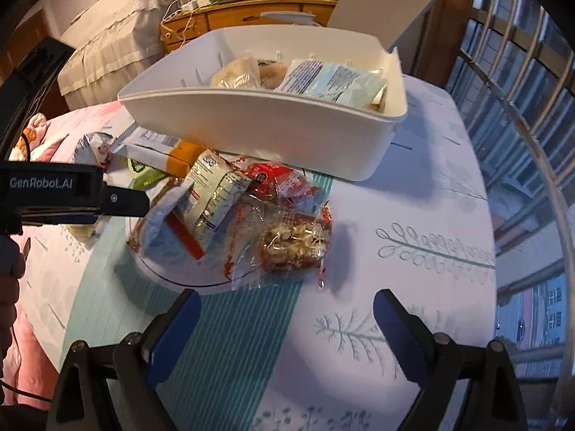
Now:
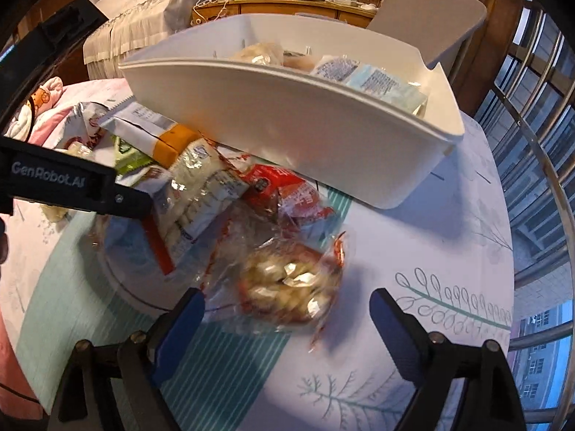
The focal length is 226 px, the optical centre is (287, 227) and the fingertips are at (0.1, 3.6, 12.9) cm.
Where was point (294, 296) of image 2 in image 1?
[301, 246]
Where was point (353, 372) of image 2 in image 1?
[355, 309]
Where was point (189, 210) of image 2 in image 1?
[209, 206]
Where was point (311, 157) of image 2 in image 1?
[295, 152]
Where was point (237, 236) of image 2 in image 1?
[249, 218]
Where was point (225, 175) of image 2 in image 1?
[233, 175]
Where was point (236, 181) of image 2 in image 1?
[242, 178]
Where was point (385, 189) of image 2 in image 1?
[357, 167]
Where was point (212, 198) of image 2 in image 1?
[226, 193]
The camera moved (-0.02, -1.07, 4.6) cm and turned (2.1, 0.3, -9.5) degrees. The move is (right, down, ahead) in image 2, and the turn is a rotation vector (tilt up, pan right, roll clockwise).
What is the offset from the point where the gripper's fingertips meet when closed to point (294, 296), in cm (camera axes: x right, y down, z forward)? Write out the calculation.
In image 1: (301, 246)
Lens distortion: small
Without the rotation = (301, 246) rotated by (-2.1, -0.3, 9.5) degrees = (296, 256)
Parallax in y = 256 - 296 = -40 px
Pixels from centre = 256 - 227 = 29 px
Depth = (focal length * move down - pixels from centre * move ahead) / parallax = (226 * (-1.07) - 29 * 4.6) / (-40) = (-241.82 - 133.4) / (-40) = -375.22 / (-40) = 9.4 cm
Right of the camera = (x - centre x) * depth / focal length = (294 - 287) * 9.4 / 226 = 0.3 cm
Down from the camera = (y - centre y) * depth / focal length = (296 - 227) * 9.4 / 226 = 2.9 cm
From the fingertips = (right, down, depth) - fingertips = (0.3, 2.9, 9.4) - (0.1, 3.6, 12.9) = (0.2, -0.7, -3.5) cm
Between the fingers? maybe
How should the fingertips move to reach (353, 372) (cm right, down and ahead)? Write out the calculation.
In image 1: (355, 309)
Lens distortion: too large to triangulate
Depth ~ 11.0 cm
Right of the camera ~ 4.0 cm
Down from the camera ~ 8.7 cm
From the fingertips = (right, down, depth) - fingertips = (4.0, 8.7, 11.0) - (0.1, 3.6, 12.9) = (3.9, 5.1, -1.9) cm
Between the fingers? no
